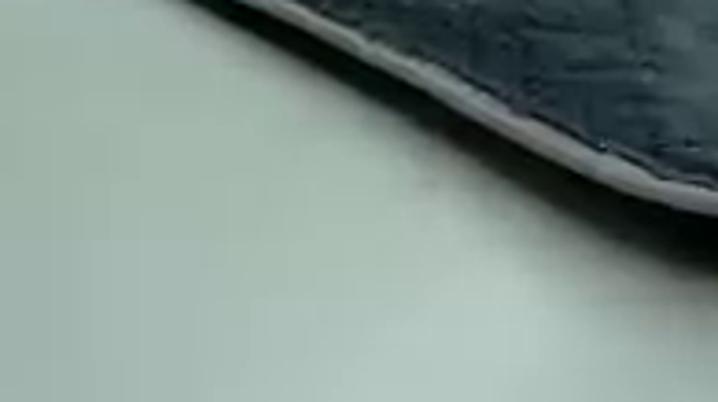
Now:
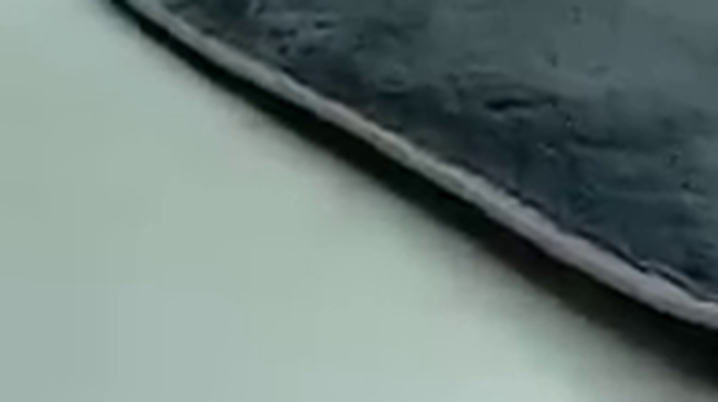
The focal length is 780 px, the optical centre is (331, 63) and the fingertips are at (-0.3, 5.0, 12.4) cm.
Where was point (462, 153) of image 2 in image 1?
[416, 43]
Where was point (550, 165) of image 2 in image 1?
[504, 51]
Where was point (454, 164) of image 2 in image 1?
[409, 54]
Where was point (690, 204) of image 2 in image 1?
[650, 82]
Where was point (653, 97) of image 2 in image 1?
out of view
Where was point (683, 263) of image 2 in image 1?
[642, 143]
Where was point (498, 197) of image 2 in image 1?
[452, 83]
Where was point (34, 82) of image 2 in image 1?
out of view
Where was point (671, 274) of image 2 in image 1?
[630, 154]
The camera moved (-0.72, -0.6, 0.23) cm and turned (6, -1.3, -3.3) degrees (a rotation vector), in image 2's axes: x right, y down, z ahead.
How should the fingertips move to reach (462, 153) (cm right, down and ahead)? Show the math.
Same point in image 1: (416, 43)
Lens distortion: small
Without the rotation = (416, 43) rotated by (-6, 1.3, 3.3) degrees = (433, 130)
Shift in x = 433 - 462 = -29 px
Pixels from centre = 433 - 331 = 102 px
Depth = (focal length × move right - pixels from centre × move ahead) / shift = (780 × (-0.72) - 102 × 0.23) / (-29) = (-561.6 - 23.46) / (-29) = -585.06 / (-29) = 20.2 cm
Right of the camera = (x - centre x) × depth / focal length = (462 - 331) × 20.2 / 780 = 3.4 cm
Down from the camera = (y - centre y) × depth / focal length = (153 - 63) × 20.2 / 780 = 2.3 cm
Offset = (right, down, depth) - fingertips = (3.4, 2.3, 20.2) - (-0.3, 5.0, 12.4) = (3.7, -2.7, 7.8) cm
Between the fingers? no
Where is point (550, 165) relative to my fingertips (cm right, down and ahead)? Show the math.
Same point in image 1: (504, 51)
Lens distortion: too large to triangulate
Depth ≈ 19.5 cm
Right of the camera ≈ 5.7 cm
Down from the camera ≈ 2.7 cm
Offset = (right, down, depth) - fingertips = (5.7, 2.7, 19.5) - (-0.3, 5.0, 12.4) = (6.0, -2.3, 7.1) cm
Between the fingers? no
